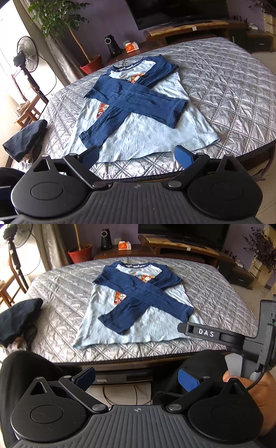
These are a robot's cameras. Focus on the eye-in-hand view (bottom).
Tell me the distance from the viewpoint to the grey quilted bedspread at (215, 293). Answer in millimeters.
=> That's 532 millimeters.
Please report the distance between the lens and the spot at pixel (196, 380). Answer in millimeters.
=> It's roughly 94 millimeters from the lens.
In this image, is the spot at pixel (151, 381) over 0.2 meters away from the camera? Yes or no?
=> Yes.
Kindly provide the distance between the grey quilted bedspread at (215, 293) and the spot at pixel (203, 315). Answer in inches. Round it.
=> Straight line: 9 inches.
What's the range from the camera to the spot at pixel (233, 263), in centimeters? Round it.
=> About 107 centimeters.
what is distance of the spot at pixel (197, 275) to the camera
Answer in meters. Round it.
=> Estimated at 0.61 meters.
